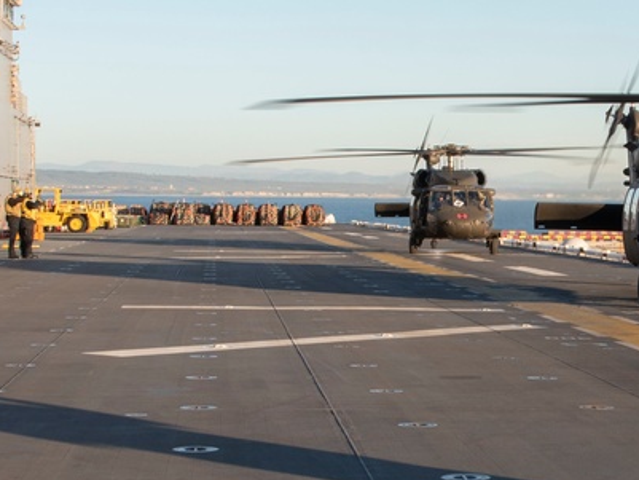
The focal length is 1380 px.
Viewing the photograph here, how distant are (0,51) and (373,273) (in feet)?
142

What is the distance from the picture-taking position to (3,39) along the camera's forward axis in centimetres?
7479

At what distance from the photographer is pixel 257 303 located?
1010 inches

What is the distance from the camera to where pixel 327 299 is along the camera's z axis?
88.4 feet

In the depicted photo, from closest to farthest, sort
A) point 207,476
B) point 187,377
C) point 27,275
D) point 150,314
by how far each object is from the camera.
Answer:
point 207,476
point 187,377
point 150,314
point 27,275

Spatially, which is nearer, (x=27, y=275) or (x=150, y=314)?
(x=150, y=314)

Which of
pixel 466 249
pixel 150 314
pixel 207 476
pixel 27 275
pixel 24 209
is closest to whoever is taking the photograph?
pixel 207 476

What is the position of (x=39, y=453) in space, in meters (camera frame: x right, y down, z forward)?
(-2.12, 1.61, 10.68)

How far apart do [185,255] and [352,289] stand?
1744 centimetres

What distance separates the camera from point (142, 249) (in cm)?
5084

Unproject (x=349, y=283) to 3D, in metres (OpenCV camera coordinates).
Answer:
(0.71, 0.99, 31.96)

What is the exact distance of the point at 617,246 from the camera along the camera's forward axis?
2591 inches

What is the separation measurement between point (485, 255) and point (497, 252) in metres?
3.13

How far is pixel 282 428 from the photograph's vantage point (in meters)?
11.7

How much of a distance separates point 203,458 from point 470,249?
42130mm

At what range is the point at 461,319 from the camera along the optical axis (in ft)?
73.4

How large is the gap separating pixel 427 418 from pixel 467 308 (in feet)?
41.3

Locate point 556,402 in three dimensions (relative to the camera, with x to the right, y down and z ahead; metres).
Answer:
(2.27, 1.55, 13.11)

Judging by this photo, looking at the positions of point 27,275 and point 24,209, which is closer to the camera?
point 27,275

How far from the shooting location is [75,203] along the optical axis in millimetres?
73410

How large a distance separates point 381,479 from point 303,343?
9177 mm

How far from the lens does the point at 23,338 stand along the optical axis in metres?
19.5

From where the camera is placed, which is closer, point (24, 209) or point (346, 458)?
point (346, 458)
